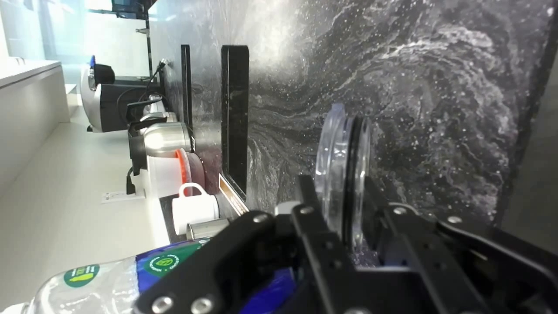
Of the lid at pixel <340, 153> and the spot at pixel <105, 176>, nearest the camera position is the lid at pixel <340, 153>.
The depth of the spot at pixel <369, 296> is 0.075 meters.
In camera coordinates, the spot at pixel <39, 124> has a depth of 1.258 meters.
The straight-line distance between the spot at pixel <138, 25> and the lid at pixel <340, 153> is 5.065 meters.
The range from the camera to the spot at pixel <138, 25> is 4.447 meters.
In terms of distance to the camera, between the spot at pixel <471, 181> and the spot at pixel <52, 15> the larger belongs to the spot at pixel <52, 15>.
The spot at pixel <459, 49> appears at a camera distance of 0.165 meters.
